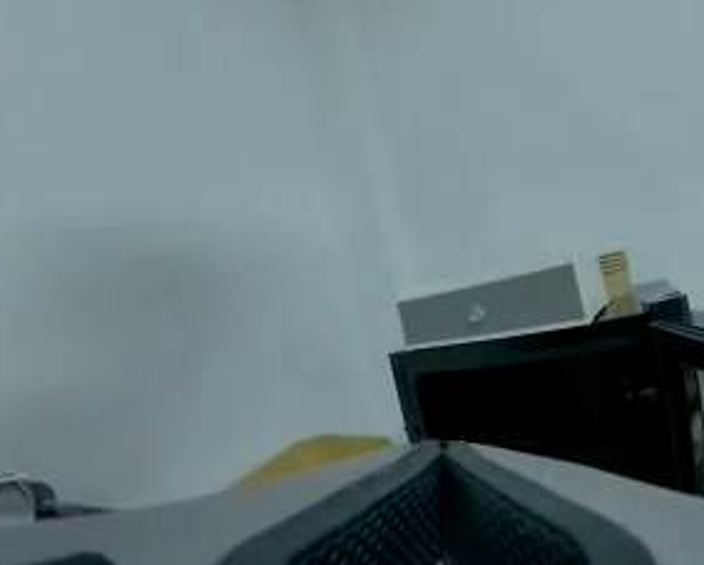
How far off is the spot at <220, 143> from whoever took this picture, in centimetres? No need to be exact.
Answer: 78
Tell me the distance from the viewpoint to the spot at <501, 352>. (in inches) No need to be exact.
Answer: 16
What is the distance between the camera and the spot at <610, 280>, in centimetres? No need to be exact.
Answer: 46
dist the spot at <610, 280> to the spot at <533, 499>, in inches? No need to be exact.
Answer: 20
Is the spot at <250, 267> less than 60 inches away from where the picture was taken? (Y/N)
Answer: Y
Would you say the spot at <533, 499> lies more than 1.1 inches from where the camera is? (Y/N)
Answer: Y
